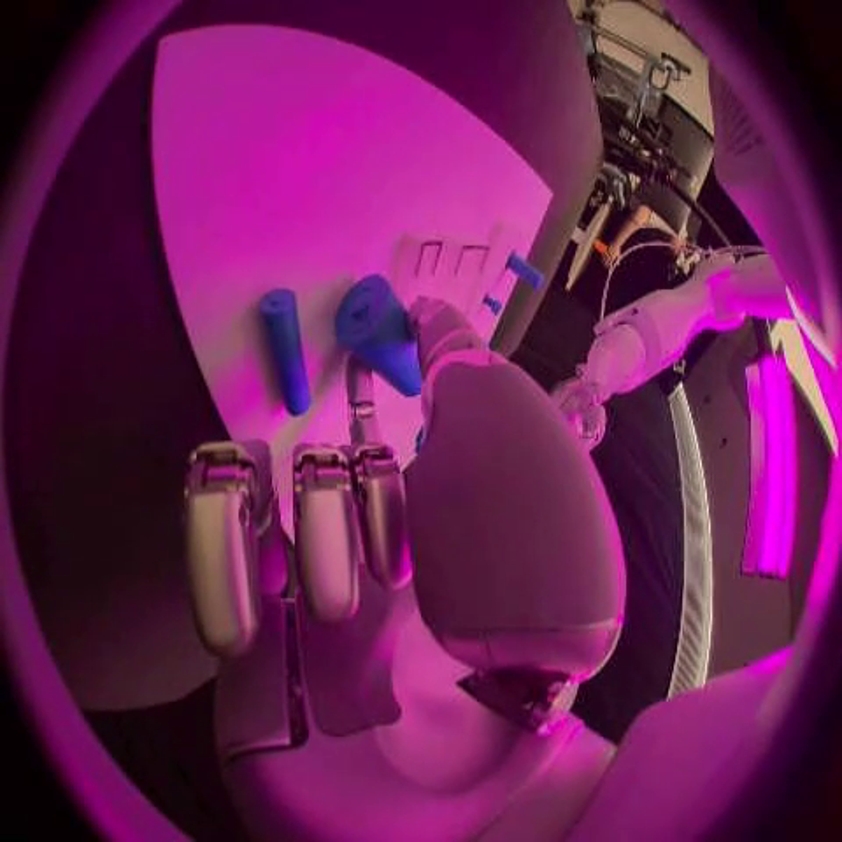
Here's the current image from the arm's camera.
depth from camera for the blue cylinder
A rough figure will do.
about 3 inches
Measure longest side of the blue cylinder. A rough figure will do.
about 2 inches
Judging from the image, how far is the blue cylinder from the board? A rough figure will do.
about 2 inches
